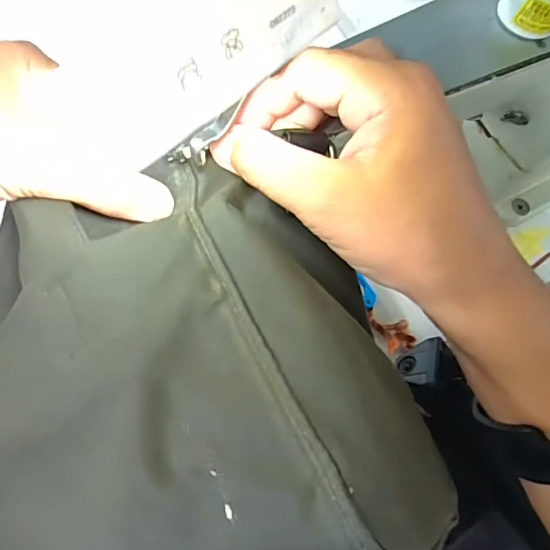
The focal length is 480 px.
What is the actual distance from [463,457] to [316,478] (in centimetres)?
31.6

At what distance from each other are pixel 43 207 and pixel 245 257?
87 millimetres

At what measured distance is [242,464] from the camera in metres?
0.15

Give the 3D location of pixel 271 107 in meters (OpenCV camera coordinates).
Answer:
(-0.001, -0.072, 0.203)

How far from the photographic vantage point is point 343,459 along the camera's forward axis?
14.3cm

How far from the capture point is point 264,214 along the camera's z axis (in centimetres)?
21.1

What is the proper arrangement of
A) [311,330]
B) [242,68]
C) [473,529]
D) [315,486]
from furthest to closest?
[473,529] → [311,330] → [315,486] → [242,68]

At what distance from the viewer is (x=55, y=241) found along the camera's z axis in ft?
0.63

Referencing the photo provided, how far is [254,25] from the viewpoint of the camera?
107 millimetres

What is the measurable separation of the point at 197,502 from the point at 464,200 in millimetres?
137

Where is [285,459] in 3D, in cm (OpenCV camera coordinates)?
(0.3, 5.4, 14.5)

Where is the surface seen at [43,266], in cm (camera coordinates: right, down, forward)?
(-9.2, -0.4, 19.0)

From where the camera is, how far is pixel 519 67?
259mm

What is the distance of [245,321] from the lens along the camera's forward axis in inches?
6.88

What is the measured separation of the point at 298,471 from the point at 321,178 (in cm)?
10.0

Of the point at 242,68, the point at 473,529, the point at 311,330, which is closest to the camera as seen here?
the point at 242,68

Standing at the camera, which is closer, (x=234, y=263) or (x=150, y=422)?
(x=150, y=422)

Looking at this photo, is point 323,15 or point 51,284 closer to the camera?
point 323,15

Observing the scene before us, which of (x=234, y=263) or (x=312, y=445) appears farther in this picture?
(x=234, y=263)

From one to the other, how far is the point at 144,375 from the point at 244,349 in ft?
0.11

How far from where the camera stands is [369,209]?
0.17 m

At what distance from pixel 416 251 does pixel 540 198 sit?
1.037 feet

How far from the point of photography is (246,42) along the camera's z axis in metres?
0.11
